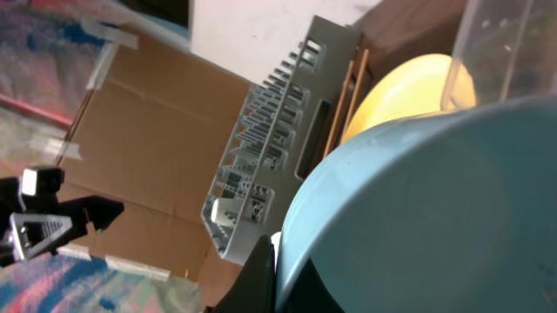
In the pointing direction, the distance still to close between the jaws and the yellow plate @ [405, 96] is 254 millimeters.
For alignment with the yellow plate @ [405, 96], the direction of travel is right.
